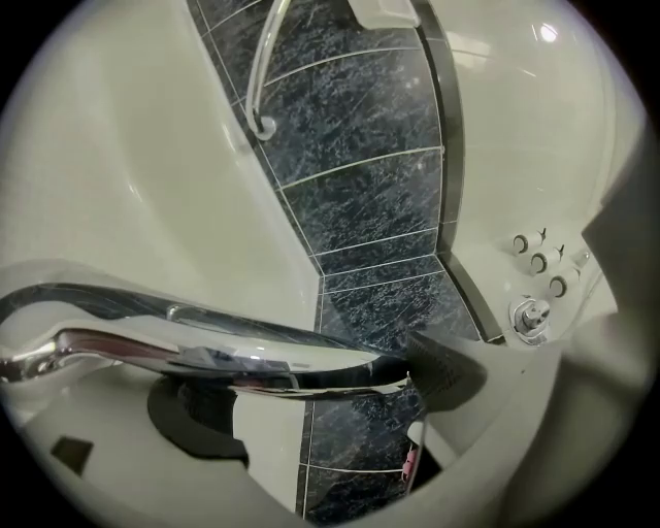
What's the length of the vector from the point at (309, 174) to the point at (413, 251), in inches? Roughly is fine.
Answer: Around 15 in.
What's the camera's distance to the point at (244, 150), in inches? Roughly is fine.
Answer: Around 11 in.
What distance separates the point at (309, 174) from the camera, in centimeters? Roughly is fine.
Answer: Around 33 cm.
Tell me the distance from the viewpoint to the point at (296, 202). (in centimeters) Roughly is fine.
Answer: Around 38 cm.
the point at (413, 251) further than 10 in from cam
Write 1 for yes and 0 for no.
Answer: 1
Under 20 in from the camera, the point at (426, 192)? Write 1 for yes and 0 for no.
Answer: 1
